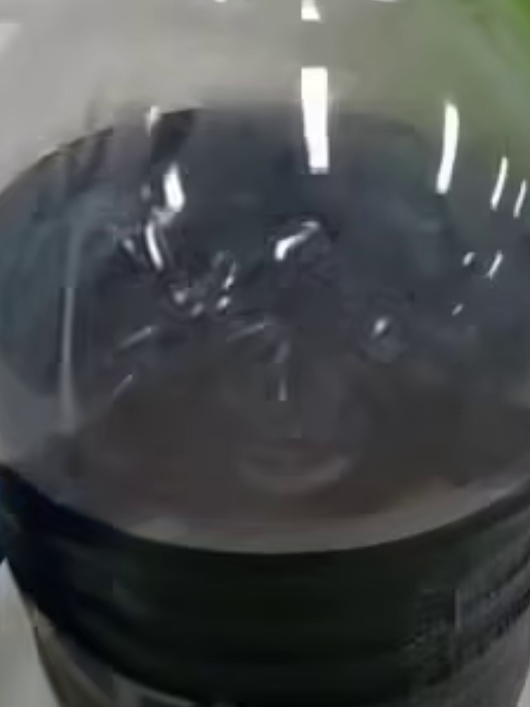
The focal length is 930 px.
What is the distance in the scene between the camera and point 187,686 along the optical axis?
0.091 metres

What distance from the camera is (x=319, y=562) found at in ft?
0.254

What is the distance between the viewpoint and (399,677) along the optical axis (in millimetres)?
92

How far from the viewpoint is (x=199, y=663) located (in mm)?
88

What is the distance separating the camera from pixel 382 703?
0.308 ft

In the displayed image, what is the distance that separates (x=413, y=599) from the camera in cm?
8.4

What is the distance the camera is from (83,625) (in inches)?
3.66

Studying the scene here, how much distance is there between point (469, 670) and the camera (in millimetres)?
99

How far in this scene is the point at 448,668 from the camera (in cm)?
9.5
